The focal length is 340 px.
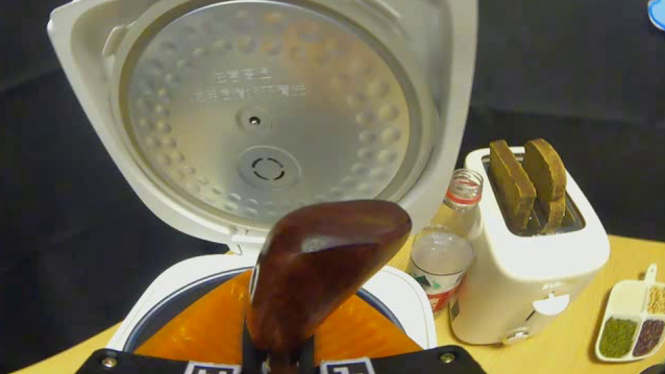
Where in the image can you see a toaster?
(527,256)

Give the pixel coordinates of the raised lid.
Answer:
(272, 95)

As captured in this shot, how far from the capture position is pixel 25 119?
680 millimetres

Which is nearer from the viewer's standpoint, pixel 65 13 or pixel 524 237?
pixel 65 13

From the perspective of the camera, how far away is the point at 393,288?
23.5 cm

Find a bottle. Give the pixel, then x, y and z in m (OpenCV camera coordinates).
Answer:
(444, 251), at (0.099, 0.066, 0.280)

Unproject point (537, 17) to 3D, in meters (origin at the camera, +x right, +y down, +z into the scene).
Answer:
(0.310, -0.249, 0.355)

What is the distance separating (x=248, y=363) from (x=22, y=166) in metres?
1.12

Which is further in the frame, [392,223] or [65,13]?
[65,13]

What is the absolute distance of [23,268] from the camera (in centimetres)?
68.5

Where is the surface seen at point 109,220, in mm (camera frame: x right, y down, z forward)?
(-728, 158, 942)

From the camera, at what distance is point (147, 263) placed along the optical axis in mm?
1049

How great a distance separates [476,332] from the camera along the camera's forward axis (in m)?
0.30

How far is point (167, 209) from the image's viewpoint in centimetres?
23.3

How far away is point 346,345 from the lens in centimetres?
9.6

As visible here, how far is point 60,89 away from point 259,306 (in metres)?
0.94

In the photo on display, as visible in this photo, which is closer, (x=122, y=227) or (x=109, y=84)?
(x=109, y=84)

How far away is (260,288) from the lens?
78mm

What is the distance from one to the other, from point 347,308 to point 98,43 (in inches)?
7.53

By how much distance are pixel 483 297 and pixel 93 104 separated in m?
0.35
